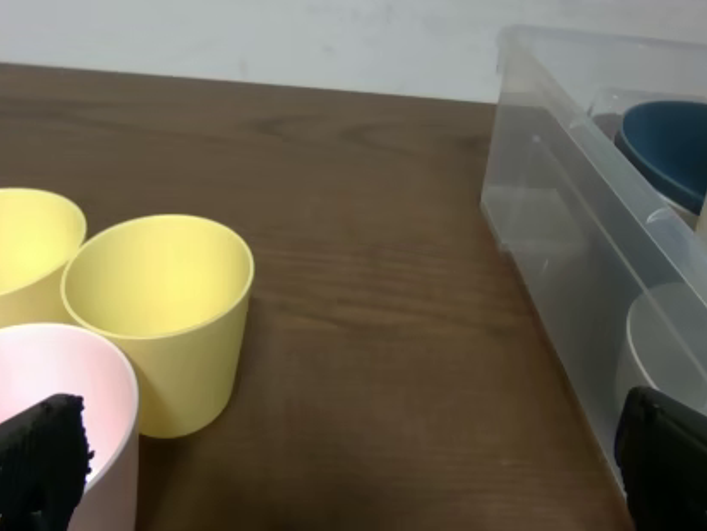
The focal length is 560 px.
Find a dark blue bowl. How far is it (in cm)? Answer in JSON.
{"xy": [677, 136], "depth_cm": 40.7}
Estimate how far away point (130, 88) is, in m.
0.56
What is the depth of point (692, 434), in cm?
7.2
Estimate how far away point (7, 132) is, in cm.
46.9
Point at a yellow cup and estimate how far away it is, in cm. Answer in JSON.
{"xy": [160, 274], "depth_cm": 27.4}
